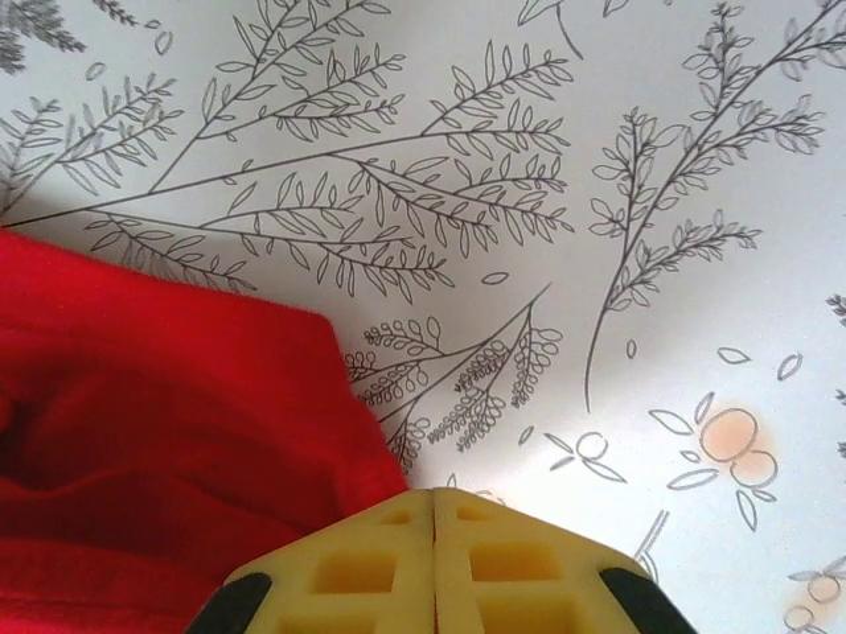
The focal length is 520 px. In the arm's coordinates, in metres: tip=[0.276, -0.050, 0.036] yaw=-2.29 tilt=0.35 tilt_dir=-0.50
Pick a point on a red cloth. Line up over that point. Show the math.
Red cloth: pixel (187, 432)
Where the gripper would land: (440, 459)
Gap right in the image ≈ -0.056 m
Gap up in the image ≈ 0.008 m
Image right, in the arm's axes = (cos(yaw), sin(yaw)) = (cos(-2.29), sin(-2.29)) = (-0.659, -0.752)
Image up, in the arm's axes = (-sin(yaw), cos(yaw)) = (0.752, -0.659)
Move = gap right × image right + gap up × image up = -0.056 × (-0.659, -0.752) + 0.008 × (0.752, -0.659) = (0.043, 0.037) m
New position = tip + move = (0.276, -0.050) + (0.043, 0.037) = (0.319, -0.013) m
Distance to move = √(0.043² + 0.037²) = 0.057 m
Lined up to begin with (within 0.02 m)? 0.057 ≥ 0.02, so no
